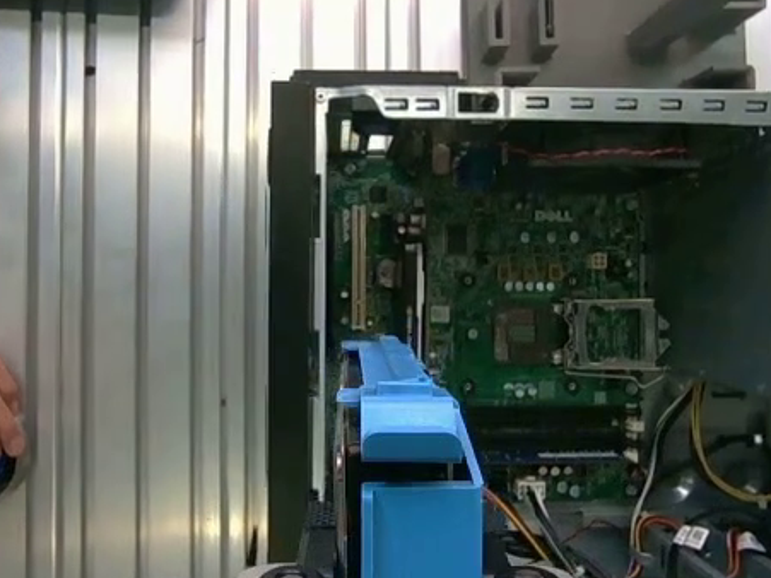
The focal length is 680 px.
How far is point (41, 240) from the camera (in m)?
0.495
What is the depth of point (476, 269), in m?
0.482
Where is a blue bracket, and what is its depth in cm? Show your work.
Location: (419, 525)
Endpoints: (361, 495), (483, 482)
Span in the image = √((483 - 361)² + (495 - 482)²) = 123 px
Actual span ≈ 2.1 cm
Distance from the camera = focal length · actual span / span in the image = 680 · 2.1 / 123 = 11.6 cm
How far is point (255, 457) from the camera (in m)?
0.494
